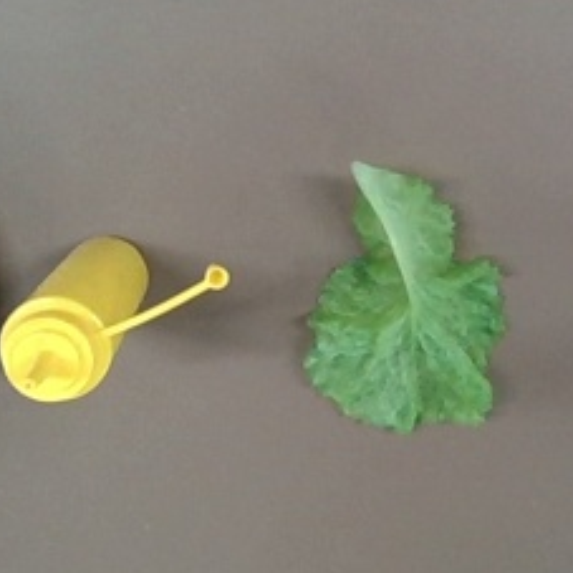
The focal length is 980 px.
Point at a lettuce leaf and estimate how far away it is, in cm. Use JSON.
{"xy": [407, 329], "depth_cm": 55.2}
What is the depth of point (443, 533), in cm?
60.7
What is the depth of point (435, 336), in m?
0.556
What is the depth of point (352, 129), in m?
0.545
